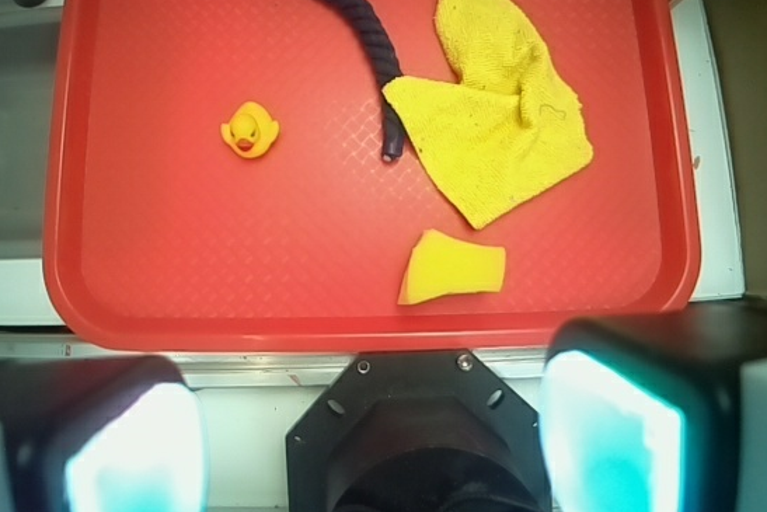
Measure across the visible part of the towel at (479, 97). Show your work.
Real size ≈ 13.0 cm
Opposite edges: (436, 26), (538, 193)
Size in the image = √((538 − 436)² + (193 − 26)²) = 196 px
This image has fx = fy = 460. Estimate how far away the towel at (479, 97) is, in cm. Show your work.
Distance = focal length × real size ÷ size in the image = 460 × 13.0 ÷ 196 = 30.5 cm
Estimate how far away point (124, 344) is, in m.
0.277
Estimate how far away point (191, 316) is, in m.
0.290
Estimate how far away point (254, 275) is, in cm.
29.3
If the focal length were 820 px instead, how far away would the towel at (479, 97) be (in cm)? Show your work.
Distance = focal length × real size ÷ size in the image = 820 × 13.0 ÷ 196 = 54.4 cm
